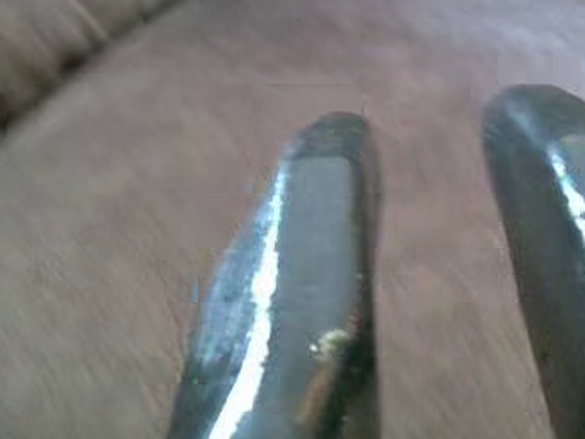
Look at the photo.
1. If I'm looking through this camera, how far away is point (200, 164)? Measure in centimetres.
About 28.5 centimetres
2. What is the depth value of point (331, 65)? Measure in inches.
About 13.4 inches
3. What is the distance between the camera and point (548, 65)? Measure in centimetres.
About 34.4 centimetres
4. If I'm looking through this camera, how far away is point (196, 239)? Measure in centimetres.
About 25.9 centimetres
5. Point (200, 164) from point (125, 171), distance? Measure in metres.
About 0.030 metres
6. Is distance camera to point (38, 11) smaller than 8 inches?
No
